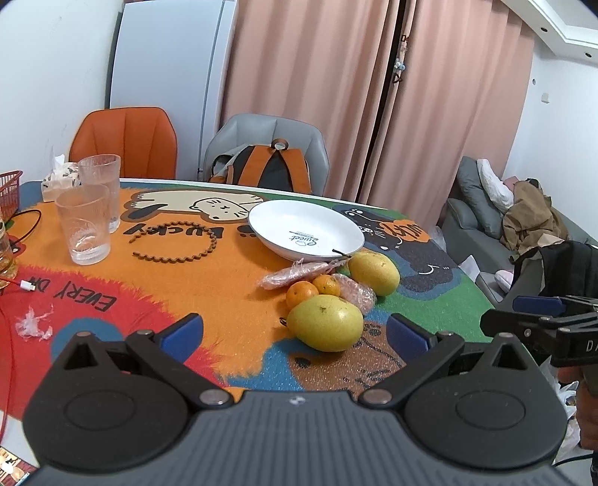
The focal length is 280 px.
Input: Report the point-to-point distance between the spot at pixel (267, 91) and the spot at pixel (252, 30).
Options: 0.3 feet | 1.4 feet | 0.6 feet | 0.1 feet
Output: 1.4 feet
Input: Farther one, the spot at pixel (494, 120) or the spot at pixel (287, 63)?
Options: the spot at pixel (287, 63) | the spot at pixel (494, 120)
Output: the spot at pixel (494, 120)
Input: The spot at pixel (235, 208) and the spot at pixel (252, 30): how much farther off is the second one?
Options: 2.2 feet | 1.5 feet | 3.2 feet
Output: 2.2 feet
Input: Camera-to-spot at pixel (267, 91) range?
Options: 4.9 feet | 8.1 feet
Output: 4.9 feet
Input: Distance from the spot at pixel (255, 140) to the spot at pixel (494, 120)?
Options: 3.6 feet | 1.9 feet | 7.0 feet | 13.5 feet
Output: 7.0 feet
